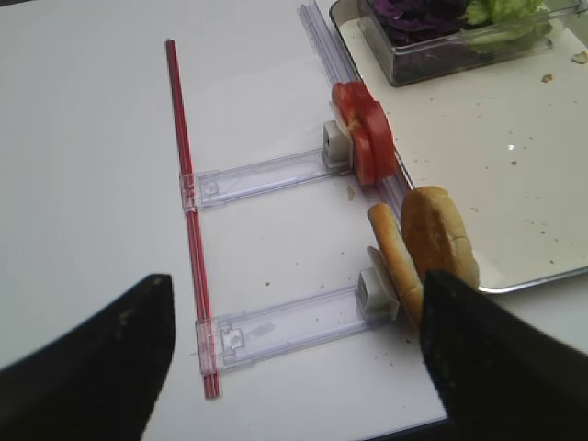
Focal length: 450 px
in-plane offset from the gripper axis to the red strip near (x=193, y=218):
Left 8.7 centimetres / down 8.8 centimetres.
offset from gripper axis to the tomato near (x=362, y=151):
Right 5.3 centimetres / down 2.2 centimetres.
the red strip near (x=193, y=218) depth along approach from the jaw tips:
25.7 centimetres.
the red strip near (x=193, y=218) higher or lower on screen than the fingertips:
Higher.
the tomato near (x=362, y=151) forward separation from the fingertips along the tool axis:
23.1 centimetres.
